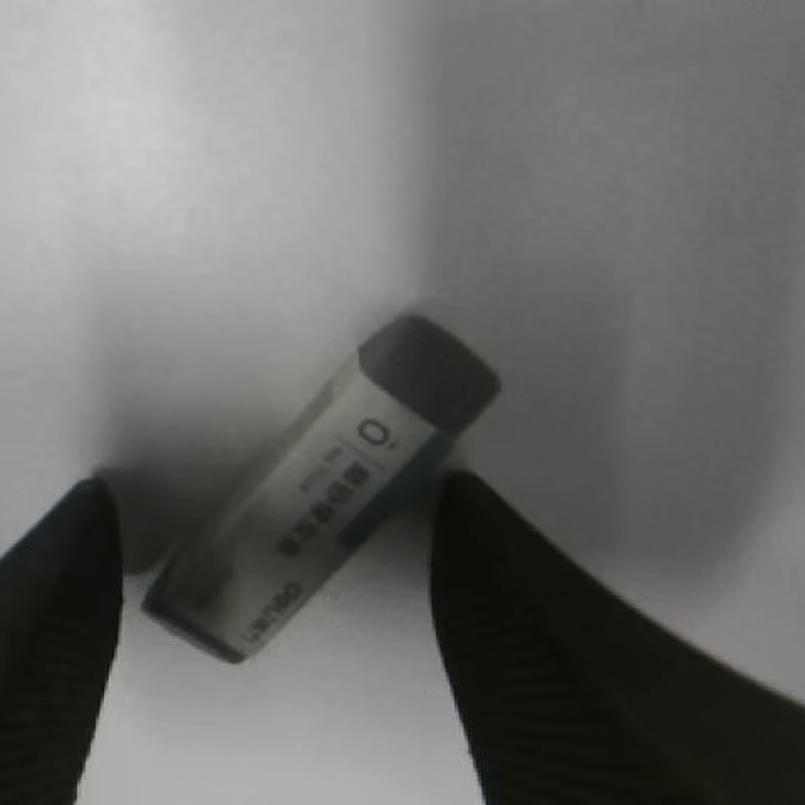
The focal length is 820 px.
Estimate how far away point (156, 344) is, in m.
0.112
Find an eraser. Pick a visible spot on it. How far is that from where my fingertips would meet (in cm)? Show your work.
Where the fingertips would meet: pixel (282, 544), depth ≈ 12.1 cm
Eraser: pixel (326, 508), depth ≈ 11.2 cm
Ahead = object depth - fingertip depth = 11.2 - 12.1 = -0.9 cm
Right of the fingertips ≈ 0.6 cm
Down from the fingertips ≈ -0.7 cm
Straight-line distance = √(ahead² + right² + down²) = √((-0.9)² + 0.6² + (-0.7)²) = 1.3 cm
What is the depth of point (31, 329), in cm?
11.2
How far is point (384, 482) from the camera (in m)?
0.110
